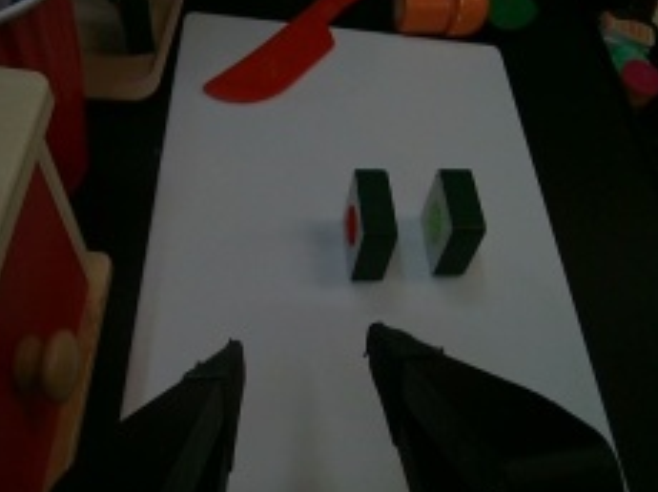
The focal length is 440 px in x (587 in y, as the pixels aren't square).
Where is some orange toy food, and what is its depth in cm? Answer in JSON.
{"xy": [447, 7], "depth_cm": 34.7}
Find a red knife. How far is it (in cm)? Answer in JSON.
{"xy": [290, 41], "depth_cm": 34.1}
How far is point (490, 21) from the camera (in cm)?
37.0
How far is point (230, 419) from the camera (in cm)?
12.5
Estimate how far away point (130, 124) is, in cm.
30.0
